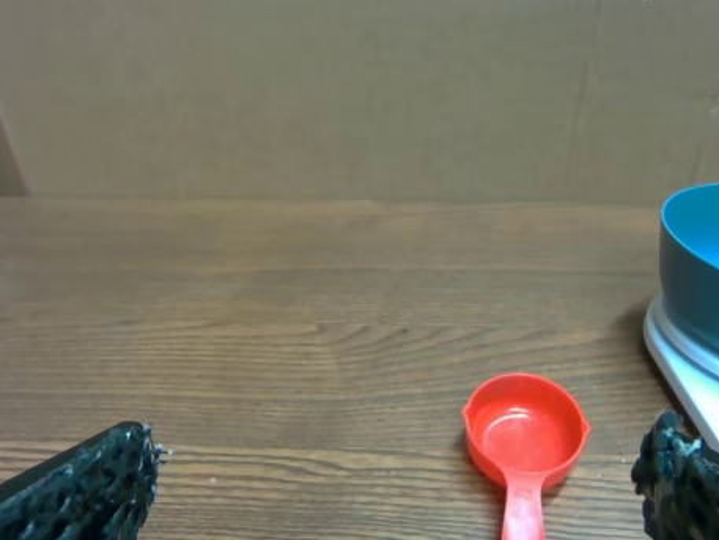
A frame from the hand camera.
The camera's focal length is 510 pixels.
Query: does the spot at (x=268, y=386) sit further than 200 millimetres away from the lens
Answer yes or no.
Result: Yes
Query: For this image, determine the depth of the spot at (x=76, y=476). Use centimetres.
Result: Roughly 7.9 centimetres
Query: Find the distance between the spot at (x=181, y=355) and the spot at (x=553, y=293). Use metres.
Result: Roughly 0.300 metres
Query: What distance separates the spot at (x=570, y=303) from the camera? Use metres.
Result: Roughly 0.413 metres
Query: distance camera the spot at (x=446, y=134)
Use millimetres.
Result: Roughly 566 millimetres
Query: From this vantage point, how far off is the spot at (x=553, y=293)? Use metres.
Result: Roughly 0.426 metres
